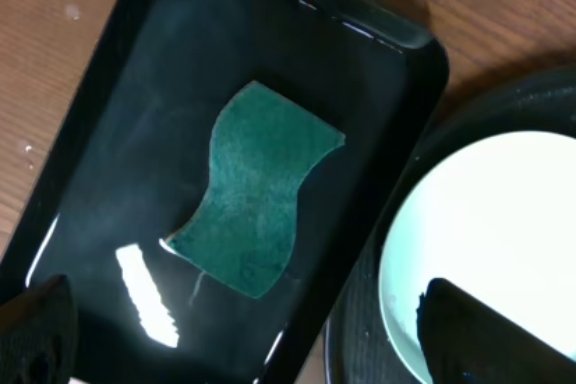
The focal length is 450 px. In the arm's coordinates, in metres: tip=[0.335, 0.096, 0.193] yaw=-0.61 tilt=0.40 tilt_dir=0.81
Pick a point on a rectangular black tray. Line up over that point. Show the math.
Rectangular black tray: pixel (228, 20)
Where the gripper would land: (227, 178)
Gap right in the image ~ -0.001 m
Gap up in the image ~ 0.097 m
Image right, in the arm's axes = (cos(yaw), sin(yaw)) = (cos(-0.61), sin(-0.61)) = (0.820, -0.573)
Image up, in the arm's axes = (-sin(yaw), cos(yaw)) = (0.573, 0.820)
Move = gap right * image right + gap up * image up = -0.001 * (0.820, -0.573) + 0.097 * (0.573, 0.820) = (0.055, 0.080) m
Target = tip + move = (0.335, 0.096) + (0.055, 0.080) = (0.390, 0.176) m
Length of the move = sqrt(0.055**2 + 0.080**2) = 0.097 m
Lined up already (within 0.02 m)? 0.097 >= 0.02, so no
